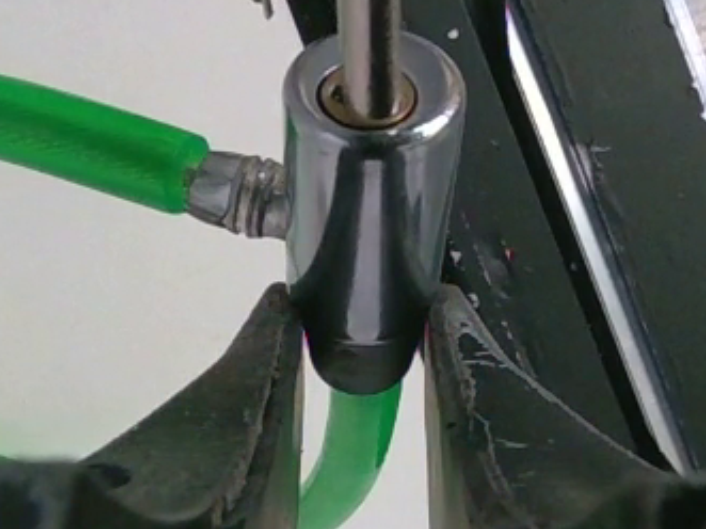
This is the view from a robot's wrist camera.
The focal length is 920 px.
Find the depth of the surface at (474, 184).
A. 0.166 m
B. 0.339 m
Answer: B
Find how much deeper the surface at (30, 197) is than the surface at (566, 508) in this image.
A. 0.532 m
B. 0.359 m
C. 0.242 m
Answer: C
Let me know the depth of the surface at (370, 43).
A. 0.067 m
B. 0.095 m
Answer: B
